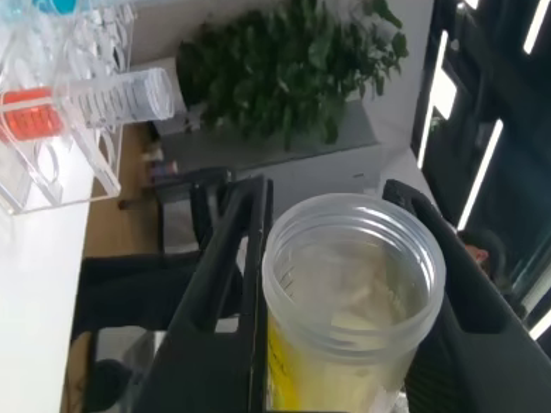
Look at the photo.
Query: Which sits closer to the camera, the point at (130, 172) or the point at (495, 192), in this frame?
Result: the point at (130, 172)
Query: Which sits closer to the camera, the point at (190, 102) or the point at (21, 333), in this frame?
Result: the point at (21, 333)
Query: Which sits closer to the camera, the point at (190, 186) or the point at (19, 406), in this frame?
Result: the point at (19, 406)
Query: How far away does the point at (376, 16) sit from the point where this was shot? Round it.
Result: 10ft
